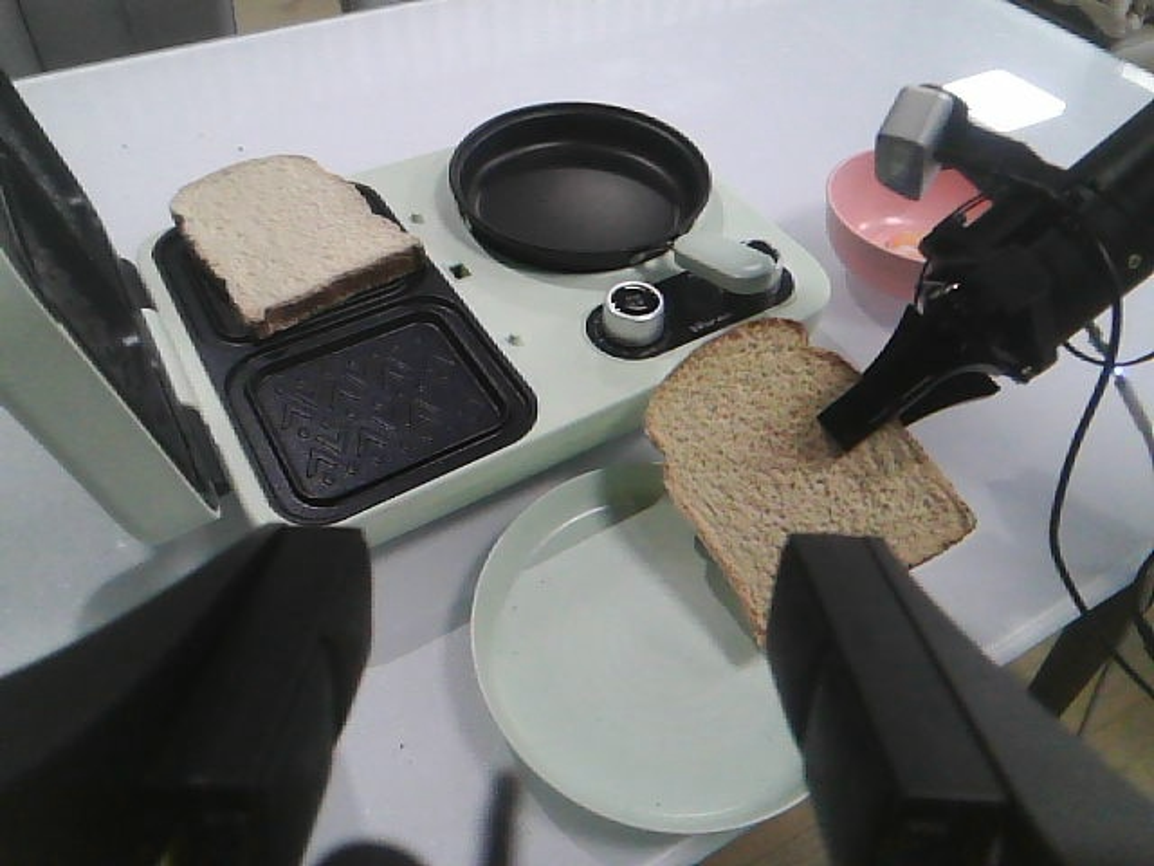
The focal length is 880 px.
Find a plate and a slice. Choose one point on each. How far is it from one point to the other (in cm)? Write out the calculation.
Plate: pixel (626, 684), depth ≈ 40.7 cm
Slice: pixel (282, 230), depth ≈ 51.4 cm
Offset across the image ≈ 29.9 cm
Depth offset = 51.4 - 40.7 = 10.7 cm
Distance = √(offset across the image² + depth offset²) = √(29.9² + 10.7²) = 31.8 cm
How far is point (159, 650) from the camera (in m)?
0.08
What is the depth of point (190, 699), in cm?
8.2
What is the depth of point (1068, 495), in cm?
49.7
